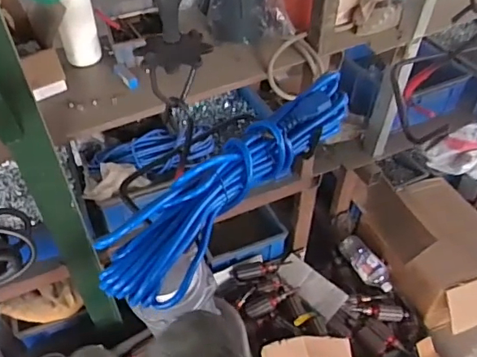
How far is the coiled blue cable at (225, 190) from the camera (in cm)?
51.3
